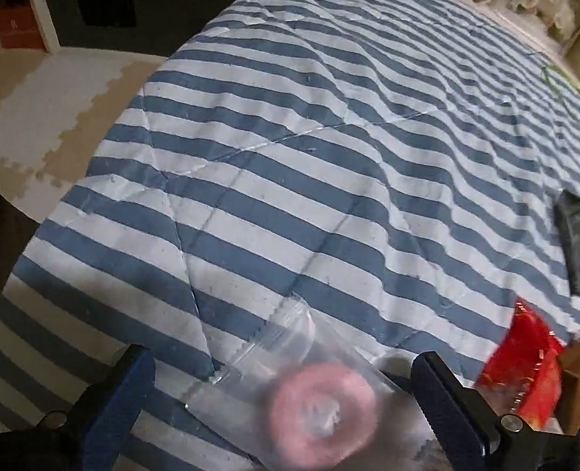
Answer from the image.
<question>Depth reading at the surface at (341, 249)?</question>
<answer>142 mm</answer>
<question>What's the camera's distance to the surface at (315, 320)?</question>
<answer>129 mm</answer>
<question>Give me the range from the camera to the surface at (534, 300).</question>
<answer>147 mm</answer>
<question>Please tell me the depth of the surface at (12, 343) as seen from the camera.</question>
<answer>106 mm</answer>
